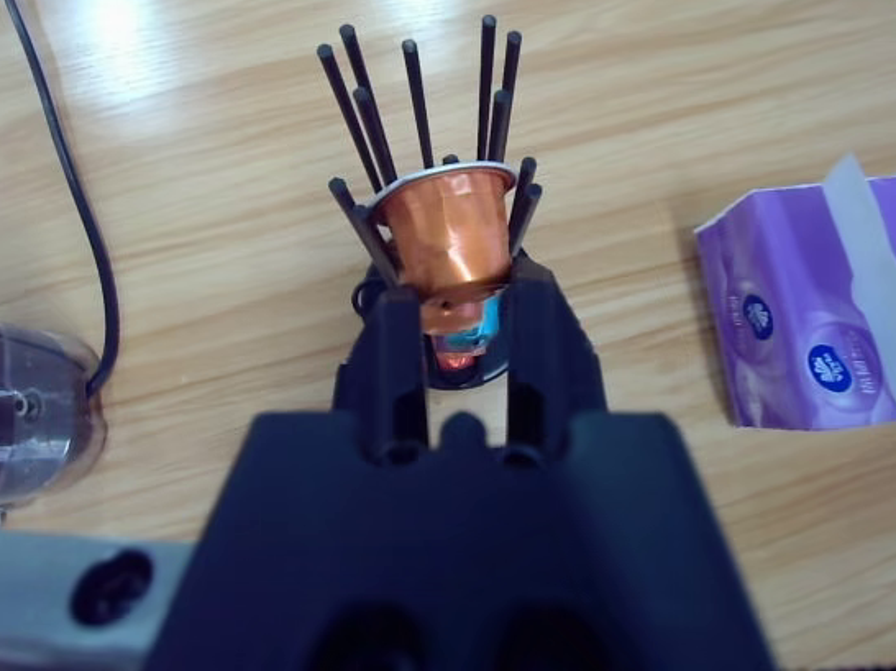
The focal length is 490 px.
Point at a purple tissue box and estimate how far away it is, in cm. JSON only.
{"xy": [831, 304], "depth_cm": 23.4}
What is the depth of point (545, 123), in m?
0.33
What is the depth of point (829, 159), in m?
0.33
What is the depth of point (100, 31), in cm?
34.7
